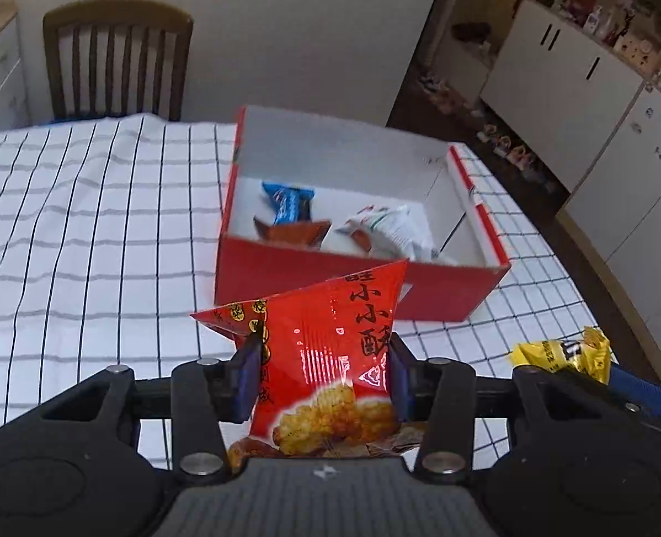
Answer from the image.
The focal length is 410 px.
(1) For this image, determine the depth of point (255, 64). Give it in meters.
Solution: 1.146 meters
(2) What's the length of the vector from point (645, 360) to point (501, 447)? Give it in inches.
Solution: 73.3 inches
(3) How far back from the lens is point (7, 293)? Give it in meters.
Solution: 0.324 meters
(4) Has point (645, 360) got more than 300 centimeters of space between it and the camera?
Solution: no
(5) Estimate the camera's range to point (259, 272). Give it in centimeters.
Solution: 35.1 centimeters
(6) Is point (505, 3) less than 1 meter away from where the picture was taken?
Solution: no
